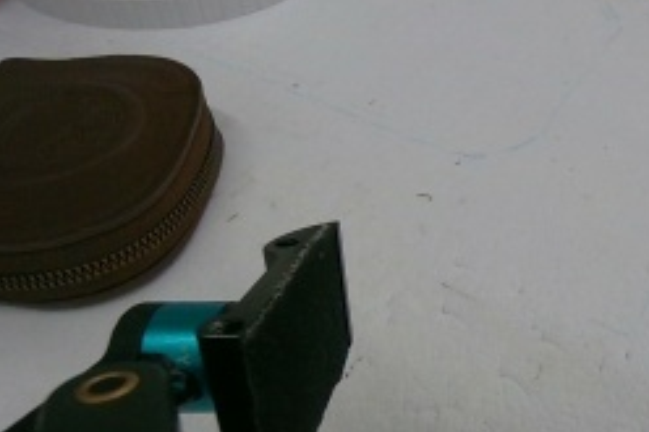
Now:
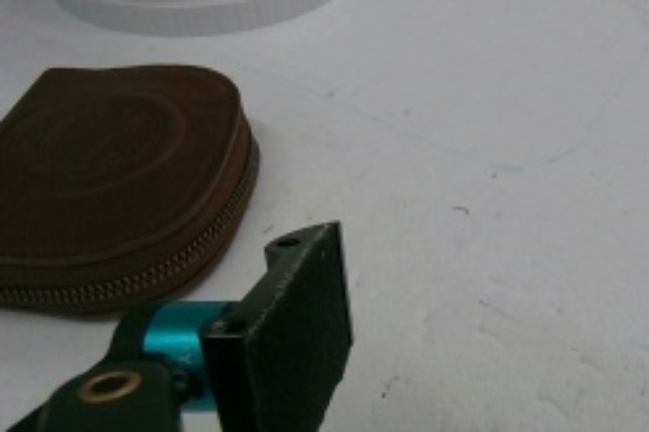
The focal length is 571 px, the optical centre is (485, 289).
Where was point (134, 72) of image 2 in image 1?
[94, 62]
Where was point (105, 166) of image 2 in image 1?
[64, 154]
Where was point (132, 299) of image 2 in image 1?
[92, 286]
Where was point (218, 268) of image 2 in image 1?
[181, 255]
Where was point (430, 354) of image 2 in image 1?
[393, 335]
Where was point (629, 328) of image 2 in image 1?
[588, 307]
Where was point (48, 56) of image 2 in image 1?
[4, 47]
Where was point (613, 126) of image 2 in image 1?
[575, 115]
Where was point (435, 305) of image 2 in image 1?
[399, 287]
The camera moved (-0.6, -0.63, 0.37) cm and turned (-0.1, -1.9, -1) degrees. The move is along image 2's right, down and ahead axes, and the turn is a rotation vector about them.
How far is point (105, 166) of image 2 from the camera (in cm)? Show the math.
Match in image 1: (64, 154)
Lens distortion: small
Corrected for the turn = (64, 154) rotated by (0.1, 1.9, 1) degrees = (95, 149)
Parallax in y = 149 − 166 = -17 px
Pixels from centre = 149 − 289 = -140 px
Depth = (focal length × move down − pixels from centre × move ahead) / parallax = (571 × (-0.63) − (-140) × 0.37) / (-17) = (-359.73 − (-51.8)) / (-17) = -307.93 / (-17) = 18.1 cm
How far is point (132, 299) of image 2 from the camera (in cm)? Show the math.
Match in image 1: (92, 286)
Lens distortion: small
Corrected for the turn = (92, 286) rotated by (0.1, 1.9, 1) degrees = (119, 279)
Parallax in y = 279 − 299 = -20 px
Pixels from centre = 279 − 289 = -10 px
Depth = (focal length × move down − pixels from centre × move ahead) / parallax = (571 × (-0.63) − (-10) × 0.37) / (-20) = (-359.73 − (-3.7)) / (-20) = -356.03 / (-20) = 17.8 cm
